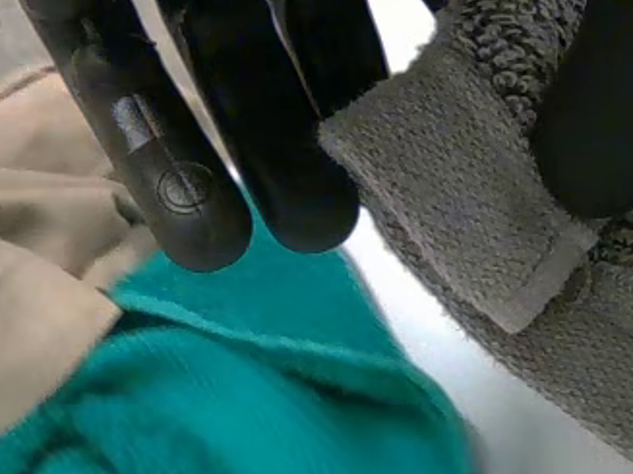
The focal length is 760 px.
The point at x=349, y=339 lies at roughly 0.254 meters from the camera.
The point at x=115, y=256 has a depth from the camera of 0.286 meters.
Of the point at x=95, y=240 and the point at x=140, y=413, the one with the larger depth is the point at x=95, y=240.
